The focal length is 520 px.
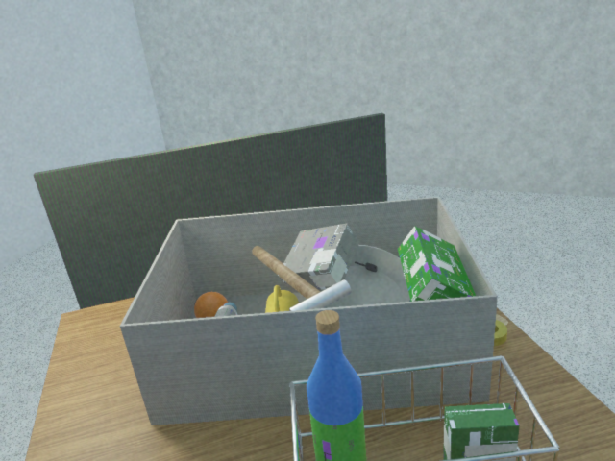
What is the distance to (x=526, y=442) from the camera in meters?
0.826

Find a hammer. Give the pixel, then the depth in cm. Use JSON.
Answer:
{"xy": [303, 285], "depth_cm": 94.3}

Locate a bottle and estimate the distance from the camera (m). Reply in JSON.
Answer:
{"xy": [335, 398], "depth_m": 0.686}

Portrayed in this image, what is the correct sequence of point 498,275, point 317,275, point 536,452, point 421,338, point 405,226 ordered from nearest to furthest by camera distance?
point 536,452
point 421,338
point 317,275
point 405,226
point 498,275

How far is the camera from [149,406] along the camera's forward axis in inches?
36.00

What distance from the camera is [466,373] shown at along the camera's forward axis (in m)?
0.879

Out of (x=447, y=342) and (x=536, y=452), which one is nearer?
(x=536, y=452)

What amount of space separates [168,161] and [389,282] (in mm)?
696

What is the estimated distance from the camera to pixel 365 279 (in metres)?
1.151

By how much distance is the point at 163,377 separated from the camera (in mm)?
885

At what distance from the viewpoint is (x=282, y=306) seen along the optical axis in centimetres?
109.7

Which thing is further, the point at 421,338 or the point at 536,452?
the point at 421,338

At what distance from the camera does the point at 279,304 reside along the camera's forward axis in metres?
1.103

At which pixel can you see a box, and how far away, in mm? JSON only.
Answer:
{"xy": [432, 268], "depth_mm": 875}

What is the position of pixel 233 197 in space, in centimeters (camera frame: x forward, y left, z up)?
(152.2, 21.7, 9.7)

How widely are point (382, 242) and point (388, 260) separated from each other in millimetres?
65

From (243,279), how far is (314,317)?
0.463 metres

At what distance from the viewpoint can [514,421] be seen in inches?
26.39

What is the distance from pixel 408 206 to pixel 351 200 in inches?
18.58

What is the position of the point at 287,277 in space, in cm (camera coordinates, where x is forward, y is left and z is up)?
(99.8, 3.8, -8.9)
